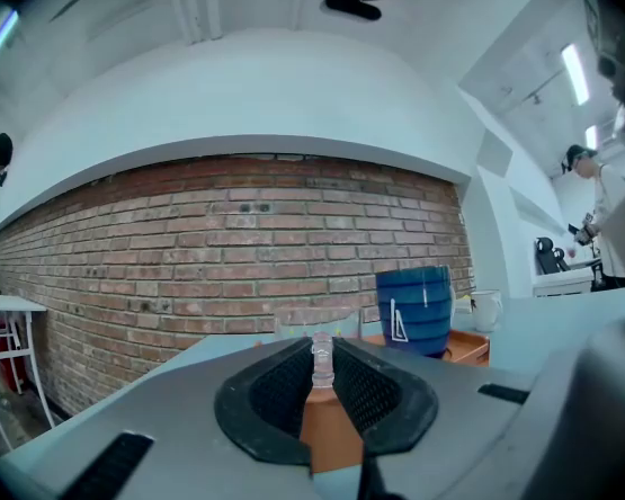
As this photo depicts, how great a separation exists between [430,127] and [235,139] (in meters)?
0.96

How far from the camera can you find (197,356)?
29.6 cm

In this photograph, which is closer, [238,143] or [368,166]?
[238,143]

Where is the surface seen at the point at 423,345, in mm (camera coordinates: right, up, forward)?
(96, -81, 118)

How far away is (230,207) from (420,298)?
0.62 m

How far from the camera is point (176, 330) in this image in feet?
1.47

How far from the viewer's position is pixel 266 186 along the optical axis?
2.024ft

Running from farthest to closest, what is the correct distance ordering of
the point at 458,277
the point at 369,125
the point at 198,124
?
1. the point at 458,277
2. the point at 369,125
3. the point at 198,124

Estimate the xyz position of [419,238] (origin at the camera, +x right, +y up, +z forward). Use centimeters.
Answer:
(47.4, 5.6, 68.1)

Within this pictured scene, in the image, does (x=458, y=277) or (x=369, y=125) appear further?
(x=458, y=277)

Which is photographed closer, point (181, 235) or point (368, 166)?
point (181, 235)

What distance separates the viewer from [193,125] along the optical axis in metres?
0.49

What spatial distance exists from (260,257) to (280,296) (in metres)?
0.15

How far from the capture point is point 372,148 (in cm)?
59.0

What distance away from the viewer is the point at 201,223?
54.6cm

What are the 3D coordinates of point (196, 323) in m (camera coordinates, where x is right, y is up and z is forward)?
(-0.380, -0.237, 0.468)

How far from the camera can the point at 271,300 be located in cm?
52.8

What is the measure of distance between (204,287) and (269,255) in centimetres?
24.4

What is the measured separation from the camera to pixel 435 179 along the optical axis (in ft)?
2.61

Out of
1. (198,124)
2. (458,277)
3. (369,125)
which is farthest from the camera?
(458,277)

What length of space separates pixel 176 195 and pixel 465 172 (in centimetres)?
134.8

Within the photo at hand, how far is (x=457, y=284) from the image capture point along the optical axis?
668 millimetres

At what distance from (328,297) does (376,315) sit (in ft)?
0.65
